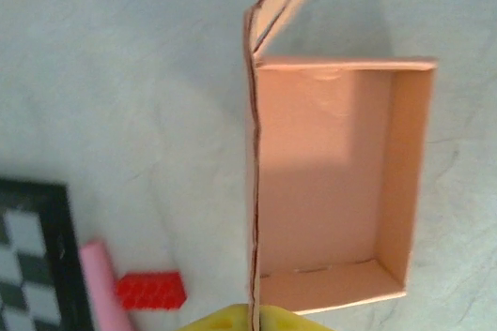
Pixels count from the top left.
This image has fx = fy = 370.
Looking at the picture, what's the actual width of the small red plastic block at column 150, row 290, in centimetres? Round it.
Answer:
~4 cm.
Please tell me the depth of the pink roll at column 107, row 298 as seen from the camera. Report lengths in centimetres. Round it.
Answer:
~37 cm.
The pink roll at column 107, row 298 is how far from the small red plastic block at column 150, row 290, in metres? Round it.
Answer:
~0.05 m.
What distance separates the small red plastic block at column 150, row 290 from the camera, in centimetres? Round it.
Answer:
~35 cm.
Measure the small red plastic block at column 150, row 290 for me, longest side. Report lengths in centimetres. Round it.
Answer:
~7 cm.
